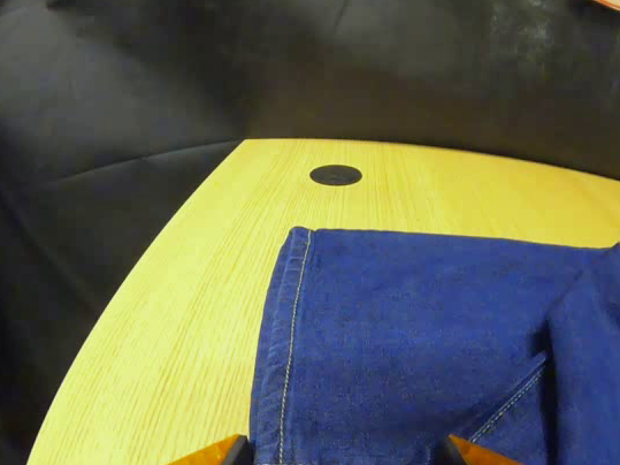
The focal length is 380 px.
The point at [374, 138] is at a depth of 49.5 cm.
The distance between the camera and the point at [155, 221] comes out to 53.0 cm.
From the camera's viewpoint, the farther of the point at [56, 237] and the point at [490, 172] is the point at [56, 237].
